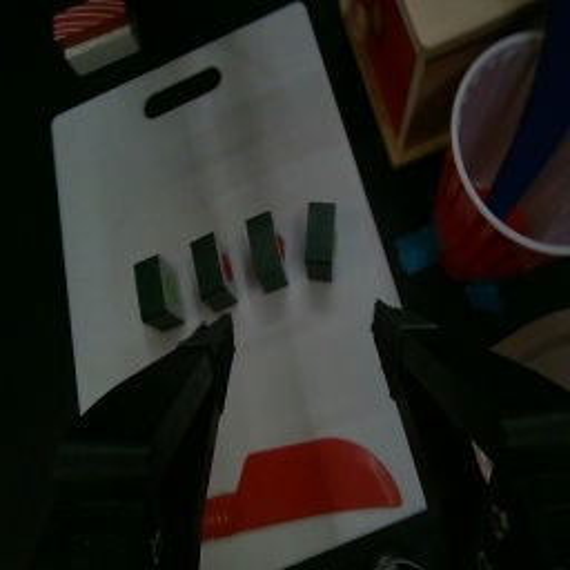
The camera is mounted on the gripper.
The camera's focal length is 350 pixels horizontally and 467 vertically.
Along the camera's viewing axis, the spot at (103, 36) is 14.6 inches out.
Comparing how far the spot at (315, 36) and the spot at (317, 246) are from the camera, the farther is the spot at (315, 36).
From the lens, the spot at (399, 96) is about 11.1 inches away.
